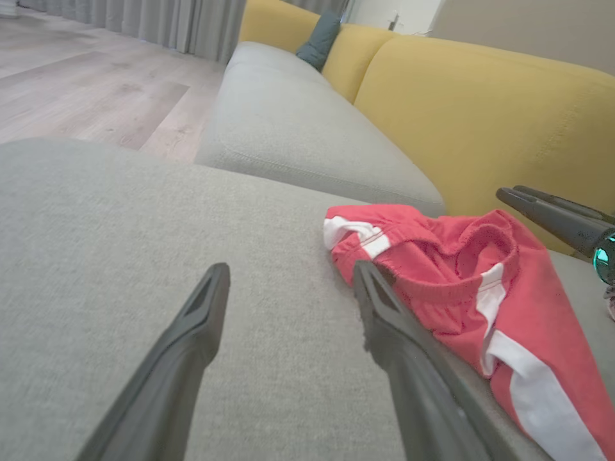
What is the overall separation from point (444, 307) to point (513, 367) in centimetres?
5.7

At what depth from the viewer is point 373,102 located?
1358mm

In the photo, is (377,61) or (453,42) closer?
(453,42)

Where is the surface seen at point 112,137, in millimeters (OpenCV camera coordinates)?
(-748, -360, 1164)

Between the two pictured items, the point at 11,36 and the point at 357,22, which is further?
the point at 357,22

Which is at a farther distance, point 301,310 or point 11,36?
point 11,36

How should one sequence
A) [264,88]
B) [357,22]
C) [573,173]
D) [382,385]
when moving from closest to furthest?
[382,385] → [573,173] → [264,88] → [357,22]

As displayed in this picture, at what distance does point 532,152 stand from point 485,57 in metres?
0.366

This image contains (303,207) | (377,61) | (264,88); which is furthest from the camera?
(377,61)

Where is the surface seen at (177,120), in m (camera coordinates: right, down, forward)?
(-0.642, -0.542, 1.524)

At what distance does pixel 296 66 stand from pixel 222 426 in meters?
1.915

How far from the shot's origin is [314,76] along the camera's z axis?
1.699m

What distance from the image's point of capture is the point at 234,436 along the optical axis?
0.506 ft

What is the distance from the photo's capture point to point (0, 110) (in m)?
1.063

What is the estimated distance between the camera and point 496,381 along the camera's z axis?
22.0 centimetres

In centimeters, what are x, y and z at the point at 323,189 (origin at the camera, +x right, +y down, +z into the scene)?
(3.2, -8.1, 62.6)

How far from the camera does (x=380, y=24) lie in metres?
2.292

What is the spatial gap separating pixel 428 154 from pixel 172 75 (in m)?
2.068

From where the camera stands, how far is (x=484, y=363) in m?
0.227

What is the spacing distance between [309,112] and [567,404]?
2.606 feet

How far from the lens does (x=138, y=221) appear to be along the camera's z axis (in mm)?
260

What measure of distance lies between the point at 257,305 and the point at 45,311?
131 millimetres

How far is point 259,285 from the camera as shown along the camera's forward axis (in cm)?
24.2
